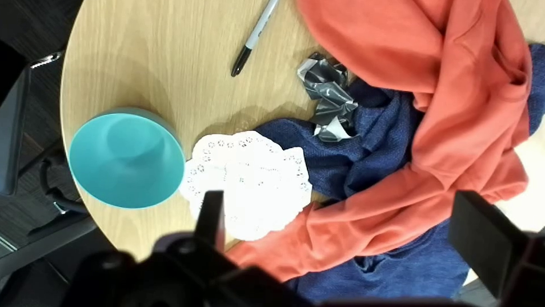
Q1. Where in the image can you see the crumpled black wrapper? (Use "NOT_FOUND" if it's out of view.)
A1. (x=328, y=97)

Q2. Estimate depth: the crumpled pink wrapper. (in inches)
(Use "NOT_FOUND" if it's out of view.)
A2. NOT_FOUND

